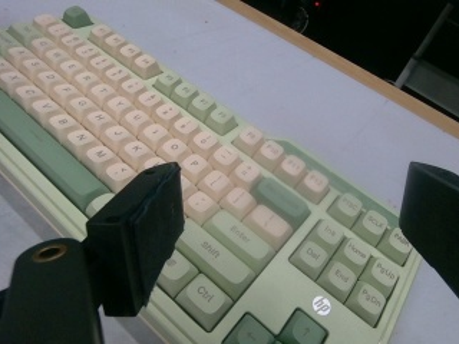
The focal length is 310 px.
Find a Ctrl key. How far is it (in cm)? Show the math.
Position in the image: (201, 298)
Opposite edges: (188, 284), (220, 317)
Apparent size = sqrt((220 - 188)^2 + (317 - 284)^2) = 46 px
Physical size ≈ 2.2 cm
Distance = focal length * physical size / apparent size = 310 * 2.2 / 46 = 14.8 cm
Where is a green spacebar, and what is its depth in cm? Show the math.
Position in the image: (68, 175)
Opposite edges: (27, 156), (49, 134)
Apparent size = sqrt((49 - 27)^2 + (156 - 134)^2) = 31 px
Physical size ≈ 1.8 cm
Distance = focal length * physical size / apparent size = 310 * 1.8 / 31 = 18.0 cm
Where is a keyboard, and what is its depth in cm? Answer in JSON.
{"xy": [290, 270], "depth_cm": 17.5}
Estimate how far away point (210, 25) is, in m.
0.43
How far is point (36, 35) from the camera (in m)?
0.25
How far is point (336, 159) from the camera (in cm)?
29.7
